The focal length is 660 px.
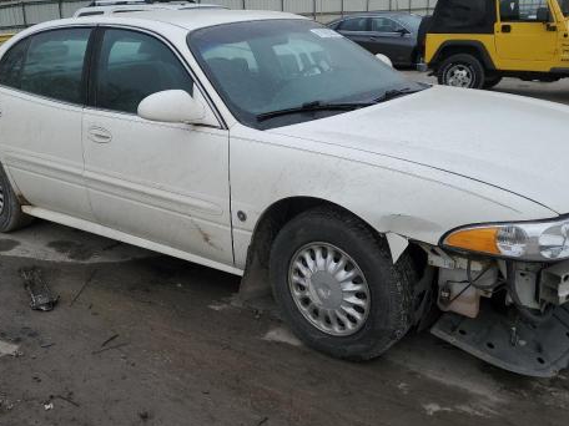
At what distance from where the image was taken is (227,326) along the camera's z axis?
364cm

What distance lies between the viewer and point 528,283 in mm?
2706

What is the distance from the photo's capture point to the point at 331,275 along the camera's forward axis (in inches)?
123

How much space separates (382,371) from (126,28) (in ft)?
8.05

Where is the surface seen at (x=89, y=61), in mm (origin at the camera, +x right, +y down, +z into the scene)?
(-1212, -940, 4067)

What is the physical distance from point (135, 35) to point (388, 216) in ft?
6.57

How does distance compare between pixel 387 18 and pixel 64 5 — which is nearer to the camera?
pixel 387 18

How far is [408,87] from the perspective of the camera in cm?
412

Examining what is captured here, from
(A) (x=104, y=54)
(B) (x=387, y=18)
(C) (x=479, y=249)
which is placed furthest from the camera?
(B) (x=387, y=18)

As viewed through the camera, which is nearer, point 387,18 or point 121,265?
point 121,265

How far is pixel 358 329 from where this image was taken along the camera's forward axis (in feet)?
10.3

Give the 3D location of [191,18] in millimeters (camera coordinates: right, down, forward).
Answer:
(-564, -1185, 3982)

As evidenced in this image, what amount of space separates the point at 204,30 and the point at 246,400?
207 centimetres

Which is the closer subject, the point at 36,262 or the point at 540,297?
the point at 540,297

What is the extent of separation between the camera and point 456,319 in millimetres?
3118

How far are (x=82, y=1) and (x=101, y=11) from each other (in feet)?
70.0

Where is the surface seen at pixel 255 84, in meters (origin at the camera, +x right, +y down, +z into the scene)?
(-0.16, -0.70, 3.60)

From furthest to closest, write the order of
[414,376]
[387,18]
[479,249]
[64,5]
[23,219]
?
[64,5]
[387,18]
[23,219]
[414,376]
[479,249]

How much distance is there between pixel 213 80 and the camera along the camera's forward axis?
3.49 metres

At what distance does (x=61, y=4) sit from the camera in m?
25.8

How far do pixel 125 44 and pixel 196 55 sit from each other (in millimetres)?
598

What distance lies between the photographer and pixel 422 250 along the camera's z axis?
305 centimetres

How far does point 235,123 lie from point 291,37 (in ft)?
3.29
